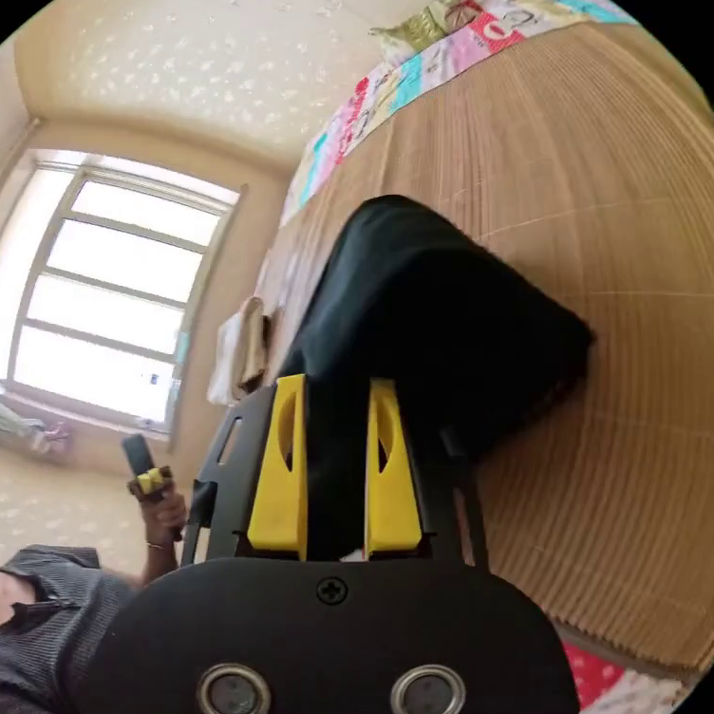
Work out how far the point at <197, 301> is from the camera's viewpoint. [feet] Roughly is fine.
5 ft
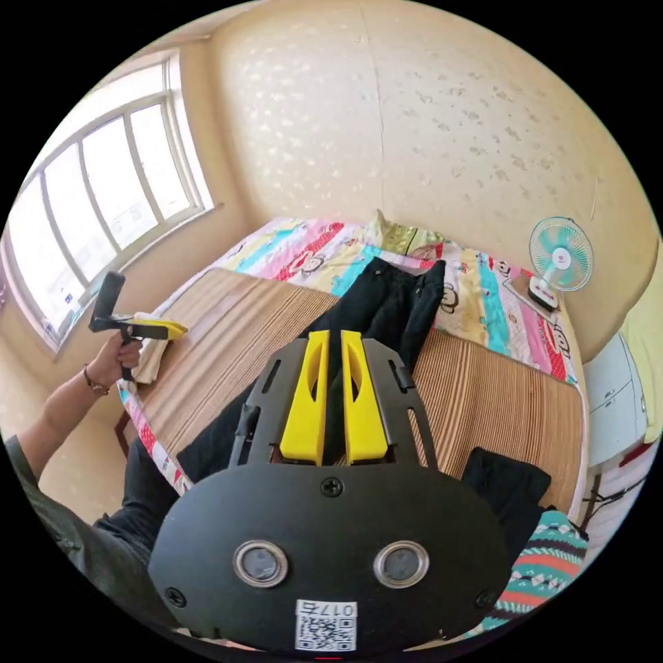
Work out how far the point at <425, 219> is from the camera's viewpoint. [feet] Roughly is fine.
3 ft
